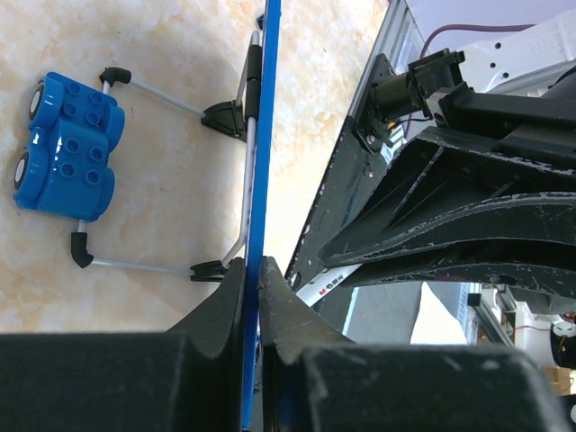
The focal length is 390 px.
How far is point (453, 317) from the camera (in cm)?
73.8
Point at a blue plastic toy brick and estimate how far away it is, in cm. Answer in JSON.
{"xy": [63, 175], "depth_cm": 23.4}
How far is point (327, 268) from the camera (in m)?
0.204
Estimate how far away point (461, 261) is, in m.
0.166
